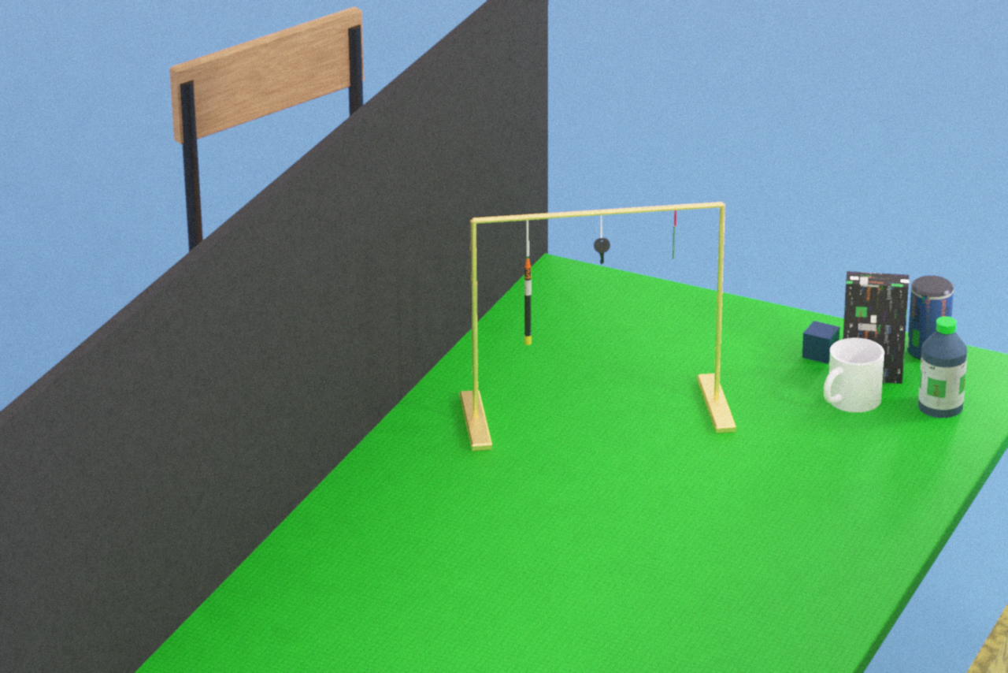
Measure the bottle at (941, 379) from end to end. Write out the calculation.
True span ~ 15.8 cm
Endpoints: (939, 418), (946, 317)
Apparent span = sqrt((946 - 939)**2 + (418 - 317)**2) = 101 px
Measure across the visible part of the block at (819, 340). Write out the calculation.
True span ~ 5.9 cm
Endpoints: (815, 360), (824, 323)
Apparent span = sqrt((824 - 815)**2 + (360 - 323)**2) = 38 px
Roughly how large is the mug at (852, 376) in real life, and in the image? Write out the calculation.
True span ~ 11.7 cm
Endpoints: (851, 411), (855, 338)
Apparent span = sqrt((855 - 851)**2 + (411 - 338)**2) = 73 px
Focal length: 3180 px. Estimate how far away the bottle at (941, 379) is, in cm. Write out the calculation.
Depth = focal length * true span / apparent span = 3180 * 15.8 / 101 = 497.5 cm
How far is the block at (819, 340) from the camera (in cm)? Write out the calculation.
Depth = focal length * true span / apparent span = 3180 * 5.9 / 38 = 493.7 cm
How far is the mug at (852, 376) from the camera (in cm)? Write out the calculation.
Depth = focal length * true span / apparent span = 3180 * 11.7 / 73 = 509.7 cm
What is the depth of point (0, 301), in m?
6.740
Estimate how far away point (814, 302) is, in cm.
671.6
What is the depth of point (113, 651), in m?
4.198
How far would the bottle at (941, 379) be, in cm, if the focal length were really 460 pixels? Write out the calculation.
Depth = focal length * true span / apparent span = 460 * 15.8 / 101 = 72.0 cm
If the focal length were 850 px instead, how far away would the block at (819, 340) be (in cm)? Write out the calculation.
Depth = focal length * true span / apparent span = 850 * 5.9 / 38 = 132.0 cm
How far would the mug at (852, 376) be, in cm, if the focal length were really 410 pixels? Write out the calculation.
Depth = focal length * true span / apparent span = 410 * 11.7 / 73 = 65.7 cm
